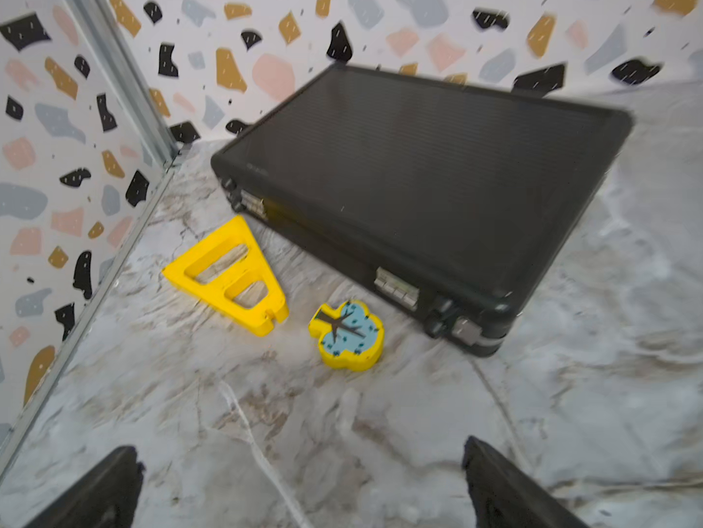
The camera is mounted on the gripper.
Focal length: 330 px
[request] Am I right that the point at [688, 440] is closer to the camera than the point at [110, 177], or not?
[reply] Yes
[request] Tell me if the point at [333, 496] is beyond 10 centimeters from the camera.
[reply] Yes
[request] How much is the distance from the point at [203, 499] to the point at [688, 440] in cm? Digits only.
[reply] 28.0
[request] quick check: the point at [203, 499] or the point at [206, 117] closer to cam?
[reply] point at [203, 499]
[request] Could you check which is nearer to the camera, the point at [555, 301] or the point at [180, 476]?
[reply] point at [180, 476]
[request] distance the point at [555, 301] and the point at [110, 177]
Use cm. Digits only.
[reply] 50.7
